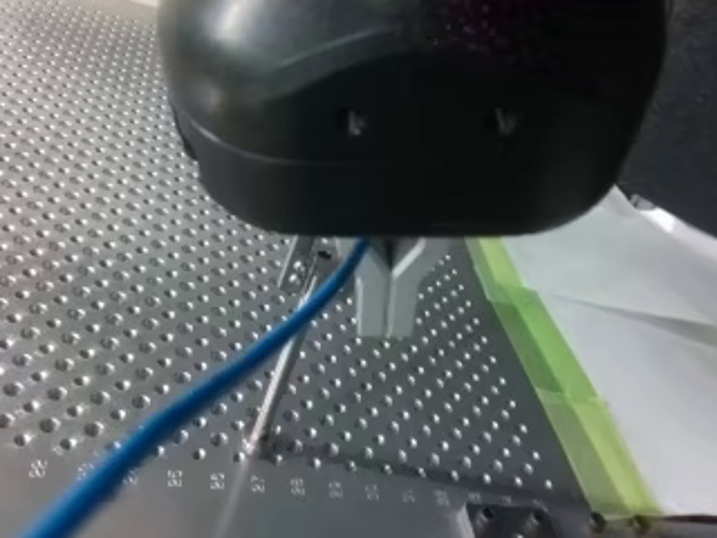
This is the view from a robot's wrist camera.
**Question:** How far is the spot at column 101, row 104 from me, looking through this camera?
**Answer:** 58.4 cm

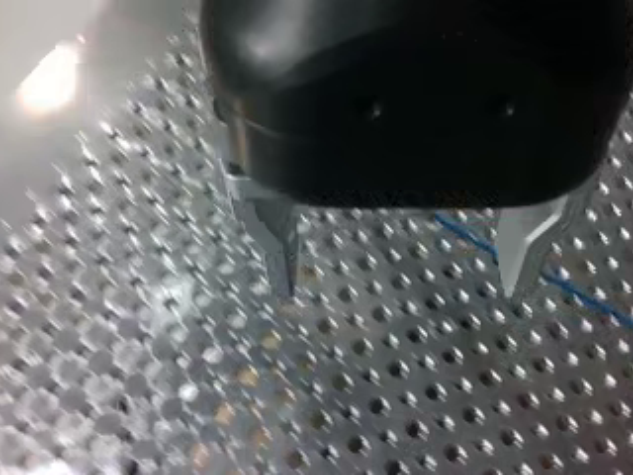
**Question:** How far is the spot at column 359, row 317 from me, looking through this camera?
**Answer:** 30.0 cm

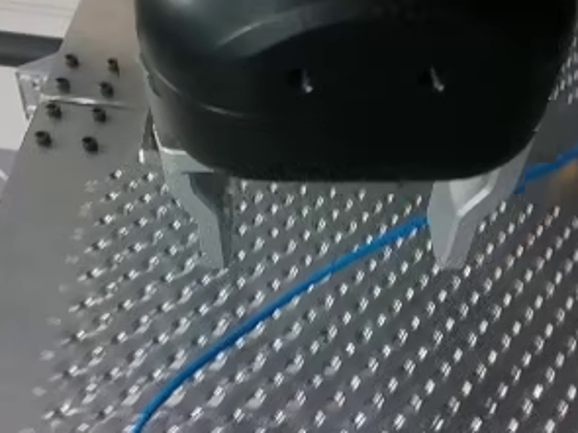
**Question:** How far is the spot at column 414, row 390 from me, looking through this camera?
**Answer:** 30.8 cm

